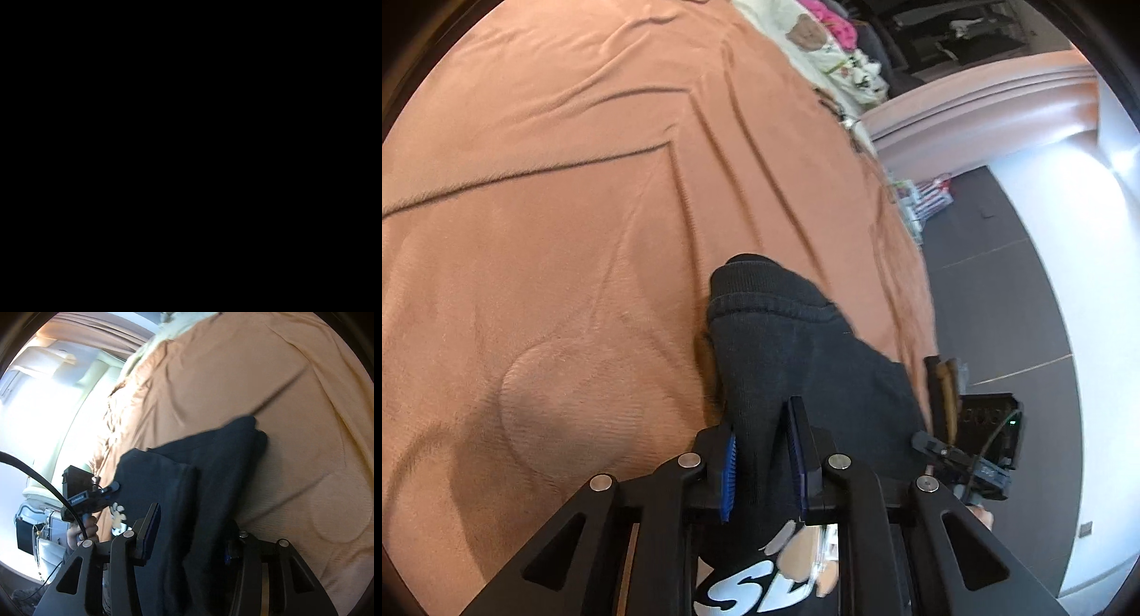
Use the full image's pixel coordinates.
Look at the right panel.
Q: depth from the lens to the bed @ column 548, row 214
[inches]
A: Approximately 3.7 in.
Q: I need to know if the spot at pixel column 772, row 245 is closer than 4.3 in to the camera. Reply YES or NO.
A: NO.
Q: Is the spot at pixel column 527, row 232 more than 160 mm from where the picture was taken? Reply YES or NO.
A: NO.
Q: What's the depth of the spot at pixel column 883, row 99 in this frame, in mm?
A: Approximately 1102 mm.
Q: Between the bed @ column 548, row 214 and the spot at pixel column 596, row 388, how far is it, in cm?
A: Approximately 7.7 cm.
